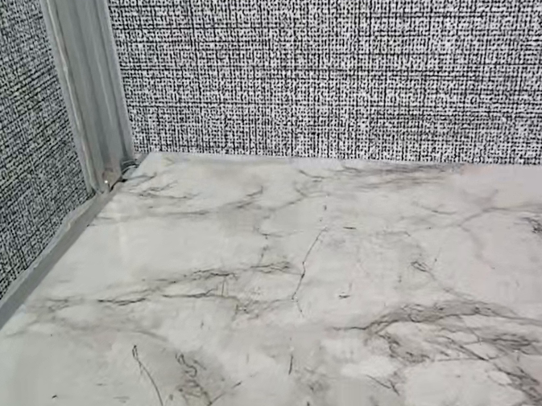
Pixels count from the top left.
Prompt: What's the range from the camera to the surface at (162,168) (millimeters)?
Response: 471 mm

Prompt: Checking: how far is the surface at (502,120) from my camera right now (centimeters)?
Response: 48.3 cm

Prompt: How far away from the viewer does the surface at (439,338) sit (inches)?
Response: 11.4 in

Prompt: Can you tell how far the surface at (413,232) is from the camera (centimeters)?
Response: 37.5 cm

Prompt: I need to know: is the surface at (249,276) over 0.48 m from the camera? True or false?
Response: false

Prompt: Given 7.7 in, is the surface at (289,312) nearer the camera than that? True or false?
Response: false

